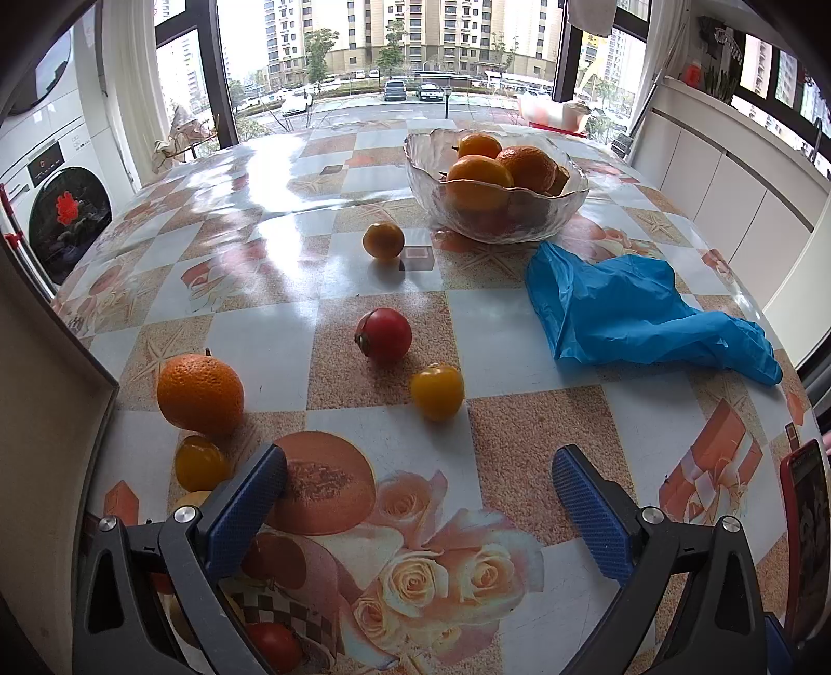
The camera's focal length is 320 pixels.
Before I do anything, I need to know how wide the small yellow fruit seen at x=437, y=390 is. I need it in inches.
0.8 inches
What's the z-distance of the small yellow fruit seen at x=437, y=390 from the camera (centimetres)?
11.4 centimetres
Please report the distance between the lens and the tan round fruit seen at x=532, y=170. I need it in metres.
0.156 metres
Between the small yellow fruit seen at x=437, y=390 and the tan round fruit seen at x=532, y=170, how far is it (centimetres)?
14.1 centimetres
